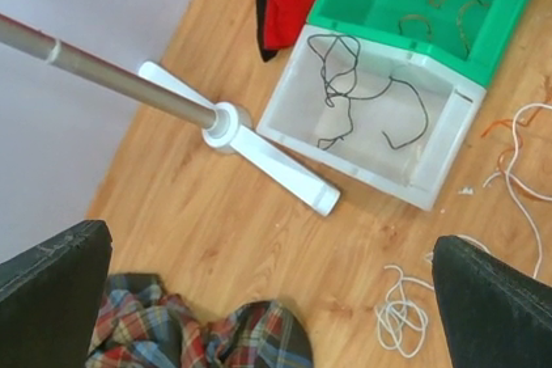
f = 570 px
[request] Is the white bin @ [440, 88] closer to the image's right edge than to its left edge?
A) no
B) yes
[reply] B
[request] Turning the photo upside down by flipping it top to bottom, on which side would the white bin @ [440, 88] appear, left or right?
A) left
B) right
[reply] B
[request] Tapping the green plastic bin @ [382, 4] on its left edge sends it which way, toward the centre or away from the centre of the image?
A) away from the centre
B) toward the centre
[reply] A
